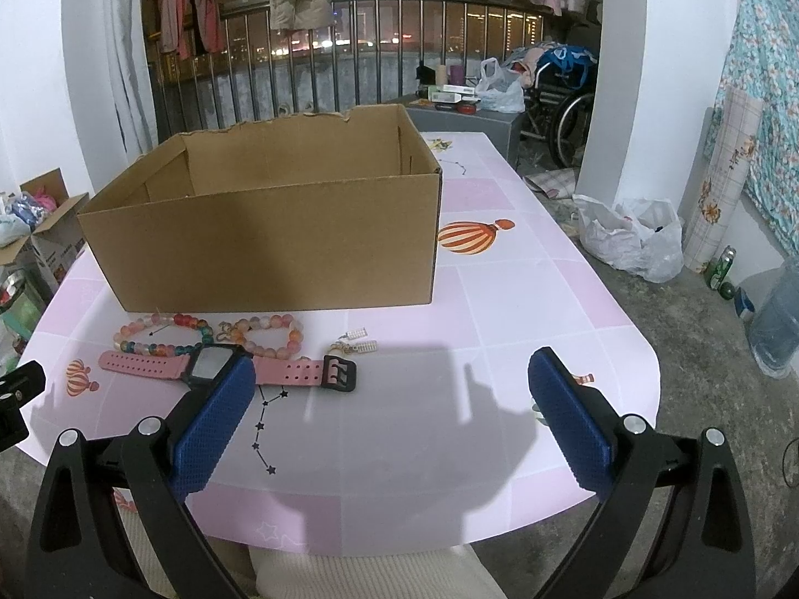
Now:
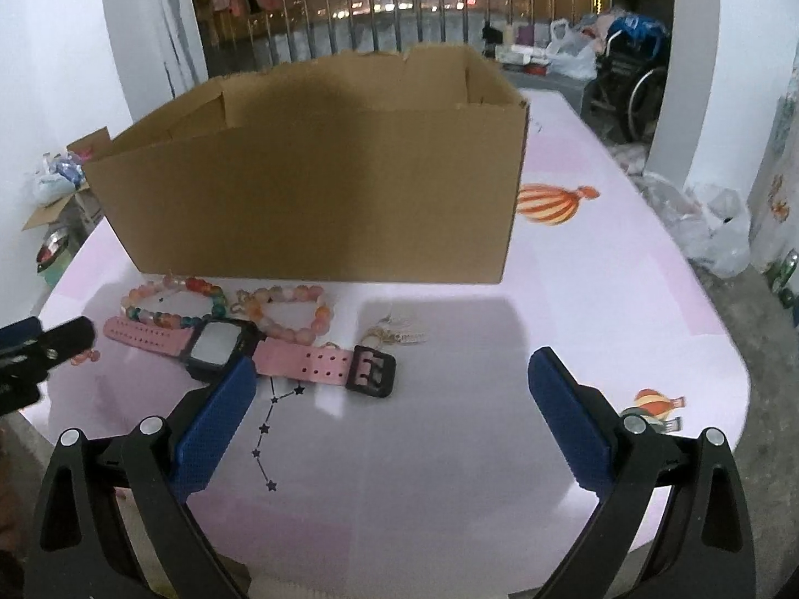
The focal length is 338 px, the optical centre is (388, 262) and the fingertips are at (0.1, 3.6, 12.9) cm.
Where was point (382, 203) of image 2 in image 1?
[334, 249]
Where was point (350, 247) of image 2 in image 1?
[309, 283]
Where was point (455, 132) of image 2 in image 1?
[387, 196]
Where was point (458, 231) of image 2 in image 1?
[393, 267]
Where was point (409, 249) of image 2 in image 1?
[356, 283]
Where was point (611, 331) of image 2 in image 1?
[526, 332]
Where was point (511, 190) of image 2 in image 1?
[432, 237]
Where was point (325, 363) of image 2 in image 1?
[303, 370]
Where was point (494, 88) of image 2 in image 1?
[419, 152]
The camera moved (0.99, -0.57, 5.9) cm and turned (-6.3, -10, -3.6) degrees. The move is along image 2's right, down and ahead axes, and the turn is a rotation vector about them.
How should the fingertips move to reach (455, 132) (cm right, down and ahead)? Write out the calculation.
Same point in image 1: (387, 196)
Lens distortion: too large to triangulate
Estimated depth ≈ 13.7 cm
Right of the camera ≈ 2.9 cm
Down from the camera ≈ -5.6 cm
From the fingertips = (right, down, depth) - fingertips = (2.9, -5.6, 13.7) - (0.1, 3.6, 12.9) = (2.8, -9.2, 0.8) cm
Between the fingers? no
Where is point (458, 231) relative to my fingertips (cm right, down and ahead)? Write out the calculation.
Same point in image 1: (393, 267)
Lens distortion: small
Corrected for the turn = (393, 267) rotated by (6.3, 10, 3.6) degrees = (454, 232)
Parallax in x = 454 - 458 = -4 px, too small to triangulate
Estimated depth ≈ 17.7 cm
Right of the camera = (x - centre x) * depth / focal length = (458 - 388) * 17.7 / 338 = 3.7 cm
Down from the camera = (y - centre y) * depth / focal length = (231 - 262) * 17.7 / 338 = -1.6 cm
From the fingertips = (right, down, depth) - fingertips = (3.7, -1.6, 17.7) - (0.1, 3.6, 12.9) = (3.6, -5.2, 4.8) cm
Between the fingers? no
